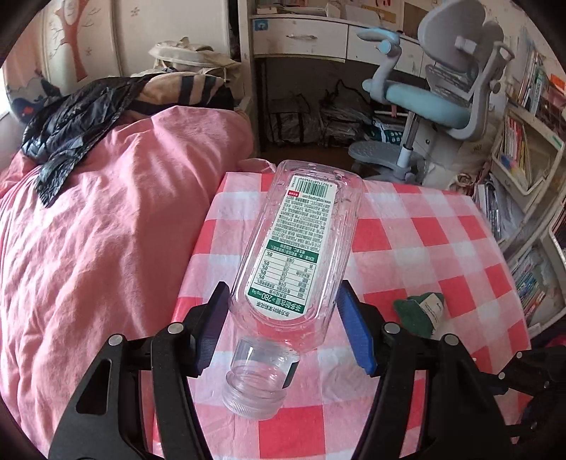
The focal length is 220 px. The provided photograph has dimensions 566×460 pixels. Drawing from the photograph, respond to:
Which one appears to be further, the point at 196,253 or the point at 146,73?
the point at 146,73

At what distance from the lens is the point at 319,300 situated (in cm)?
10.5

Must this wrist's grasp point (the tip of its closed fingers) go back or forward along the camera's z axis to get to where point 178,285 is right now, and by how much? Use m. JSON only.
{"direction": "forward", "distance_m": 0.092}

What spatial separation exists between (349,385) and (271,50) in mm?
1081

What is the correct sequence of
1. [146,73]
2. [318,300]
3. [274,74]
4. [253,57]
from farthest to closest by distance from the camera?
1. [274,74]
2. [253,57]
3. [146,73]
4. [318,300]

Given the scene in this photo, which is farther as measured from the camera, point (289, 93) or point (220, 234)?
point (289, 93)

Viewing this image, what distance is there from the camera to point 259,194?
0.32m

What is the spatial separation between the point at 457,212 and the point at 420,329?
0.27 metres

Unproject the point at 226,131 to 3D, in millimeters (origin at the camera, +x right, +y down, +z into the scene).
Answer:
(-115, -205, 411)

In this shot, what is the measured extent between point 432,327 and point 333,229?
0.17 metres

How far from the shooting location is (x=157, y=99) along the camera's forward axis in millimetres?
407

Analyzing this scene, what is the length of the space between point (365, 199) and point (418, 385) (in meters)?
0.27

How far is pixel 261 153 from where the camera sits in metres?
1.25

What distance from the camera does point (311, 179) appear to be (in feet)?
0.40

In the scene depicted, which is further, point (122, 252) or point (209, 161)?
point (209, 161)

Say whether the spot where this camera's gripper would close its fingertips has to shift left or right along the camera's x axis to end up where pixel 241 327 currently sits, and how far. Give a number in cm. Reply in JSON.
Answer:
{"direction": "left", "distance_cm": 2.2}

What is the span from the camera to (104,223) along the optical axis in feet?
0.69

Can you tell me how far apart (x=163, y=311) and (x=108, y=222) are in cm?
13.7

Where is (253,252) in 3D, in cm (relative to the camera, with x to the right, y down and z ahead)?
(-1.5, 1.2, 11.3)

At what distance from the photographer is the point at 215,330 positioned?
0.09 metres

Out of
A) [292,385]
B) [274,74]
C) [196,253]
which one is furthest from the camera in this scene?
[274,74]

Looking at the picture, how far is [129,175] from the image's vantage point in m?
0.27

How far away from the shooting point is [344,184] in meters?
0.12

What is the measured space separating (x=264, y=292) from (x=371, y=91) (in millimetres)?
728

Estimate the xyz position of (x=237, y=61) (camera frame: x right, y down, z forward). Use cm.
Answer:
(-18.6, -71.2, 70.5)

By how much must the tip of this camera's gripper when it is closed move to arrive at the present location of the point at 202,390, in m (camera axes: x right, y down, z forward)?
(-0.072, 0.111, 0.018)

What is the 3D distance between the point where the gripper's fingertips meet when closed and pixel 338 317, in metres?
0.11
